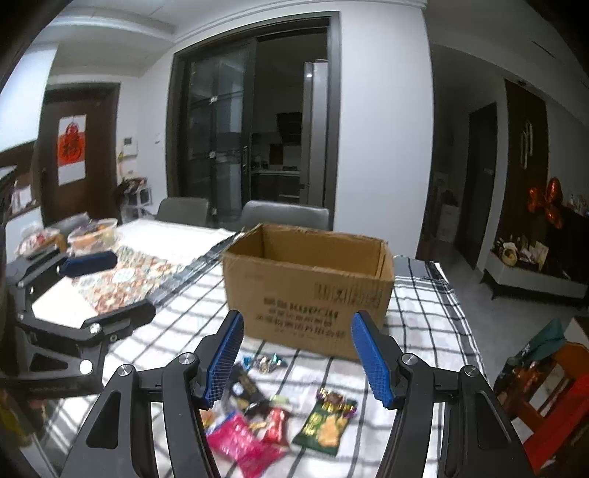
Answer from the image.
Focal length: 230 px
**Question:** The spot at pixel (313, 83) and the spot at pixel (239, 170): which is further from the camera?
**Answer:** spot at pixel (239, 170)

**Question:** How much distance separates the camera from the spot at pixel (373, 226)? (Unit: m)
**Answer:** 1.43

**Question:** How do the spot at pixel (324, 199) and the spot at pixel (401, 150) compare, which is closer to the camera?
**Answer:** spot at pixel (401, 150)

